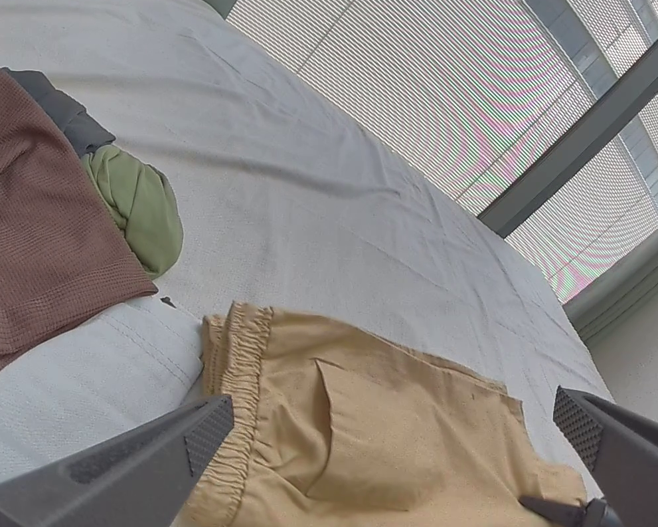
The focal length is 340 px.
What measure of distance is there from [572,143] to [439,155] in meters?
0.582

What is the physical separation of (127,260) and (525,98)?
1.394 metres

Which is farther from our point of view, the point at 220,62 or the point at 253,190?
the point at 220,62

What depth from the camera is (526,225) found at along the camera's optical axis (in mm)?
1366

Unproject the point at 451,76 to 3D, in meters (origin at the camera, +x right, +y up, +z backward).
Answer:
(0.425, 0.671, -1.070)

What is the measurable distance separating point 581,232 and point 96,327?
1.802m

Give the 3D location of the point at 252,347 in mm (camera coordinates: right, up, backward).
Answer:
(-56, -60, -249)

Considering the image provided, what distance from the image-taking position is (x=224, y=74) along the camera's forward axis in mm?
630

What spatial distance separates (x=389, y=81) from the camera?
43.16 inches

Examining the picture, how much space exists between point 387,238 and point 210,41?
611 millimetres

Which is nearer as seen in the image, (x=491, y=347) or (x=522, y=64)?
(x=491, y=347)

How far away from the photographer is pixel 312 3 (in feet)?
3.092

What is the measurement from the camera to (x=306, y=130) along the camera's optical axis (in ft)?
2.356

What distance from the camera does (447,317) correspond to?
568 millimetres

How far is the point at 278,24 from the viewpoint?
984 millimetres

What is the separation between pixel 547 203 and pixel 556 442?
113.4 cm

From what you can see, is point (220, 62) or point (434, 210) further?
point (434, 210)

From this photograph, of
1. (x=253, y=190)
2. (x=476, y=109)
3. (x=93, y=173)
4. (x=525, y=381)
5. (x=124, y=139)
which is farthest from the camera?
(x=476, y=109)

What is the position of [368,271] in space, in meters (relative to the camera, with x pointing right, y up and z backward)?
(0.057, -0.012, -0.508)

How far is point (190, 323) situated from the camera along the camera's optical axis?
27.3 cm

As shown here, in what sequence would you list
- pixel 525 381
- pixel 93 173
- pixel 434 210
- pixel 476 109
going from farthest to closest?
pixel 476 109 → pixel 434 210 → pixel 525 381 → pixel 93 173

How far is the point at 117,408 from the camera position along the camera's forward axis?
18.7cm

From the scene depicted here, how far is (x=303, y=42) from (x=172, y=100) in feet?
2.518
